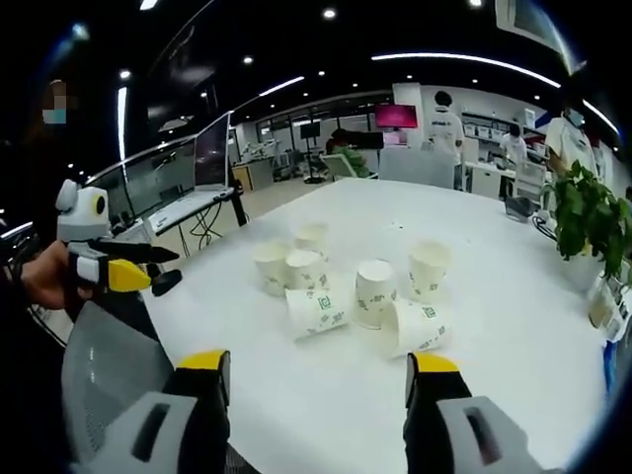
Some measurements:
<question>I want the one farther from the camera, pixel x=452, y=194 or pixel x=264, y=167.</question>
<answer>Pixel x=264, y=167.</answer>
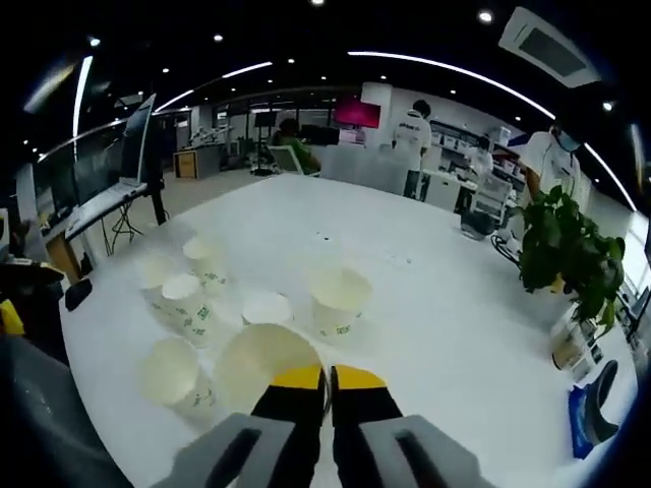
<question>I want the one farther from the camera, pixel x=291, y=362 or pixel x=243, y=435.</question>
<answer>Pixel x=291, y=362.</answer>
